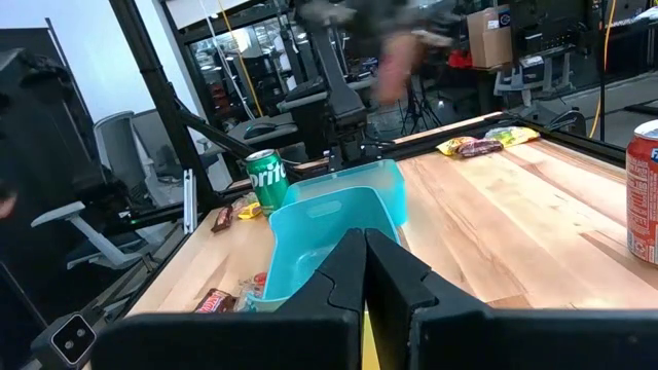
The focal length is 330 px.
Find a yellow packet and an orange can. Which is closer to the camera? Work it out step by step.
Yellow packet: at (512, 135), depth ≈ 67.7 cm
Orange can: at (641, 227), depth ≈ 29.0 cm
Compare the depths: 29.0 < 67.7
Closer: orange can
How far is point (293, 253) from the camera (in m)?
0.455
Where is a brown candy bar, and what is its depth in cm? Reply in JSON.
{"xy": [218, 302], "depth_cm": 41.8}
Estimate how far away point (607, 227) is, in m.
0.362
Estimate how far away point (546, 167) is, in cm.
53.2
